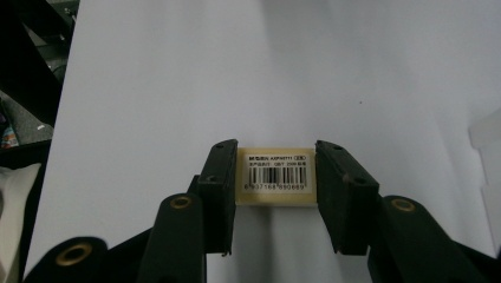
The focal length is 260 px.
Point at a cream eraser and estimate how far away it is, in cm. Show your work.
Pixel: (275, 179)
Endpoints: (275, 204), (276, 149)
Span in the image = √((276 - 275)² + (204 - 149)²) = 55 px
Real span ≈ 1.9 cm
Distance from the camera = focal length × real span / span in the image = 260 × 1.9 / 55 = 9.0 cm
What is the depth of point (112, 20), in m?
0.164
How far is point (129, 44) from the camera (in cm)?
15.6
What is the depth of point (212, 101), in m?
0.136
